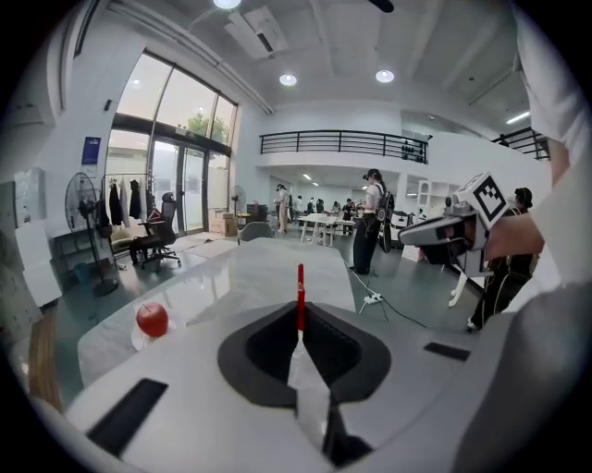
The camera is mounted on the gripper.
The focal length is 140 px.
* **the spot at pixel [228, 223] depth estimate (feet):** 12
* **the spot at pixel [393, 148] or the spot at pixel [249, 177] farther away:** spot at pixel [249, 177]
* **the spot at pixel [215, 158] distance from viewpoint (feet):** 12
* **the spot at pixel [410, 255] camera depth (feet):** 9
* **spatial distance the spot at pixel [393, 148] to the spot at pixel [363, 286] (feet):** 15
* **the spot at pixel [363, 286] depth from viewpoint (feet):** 6
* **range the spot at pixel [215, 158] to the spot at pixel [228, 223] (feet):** 7
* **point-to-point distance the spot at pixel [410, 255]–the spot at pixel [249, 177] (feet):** 18
